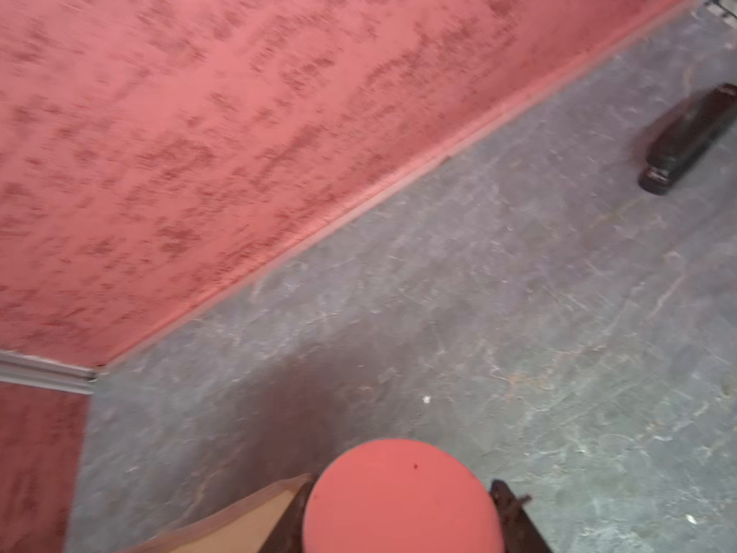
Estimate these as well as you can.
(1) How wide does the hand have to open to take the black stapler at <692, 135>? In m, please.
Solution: 0.042 m
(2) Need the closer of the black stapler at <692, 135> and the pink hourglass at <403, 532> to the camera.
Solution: The pink hourglass
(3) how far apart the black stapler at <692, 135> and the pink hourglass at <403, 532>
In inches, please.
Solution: 16.6 in
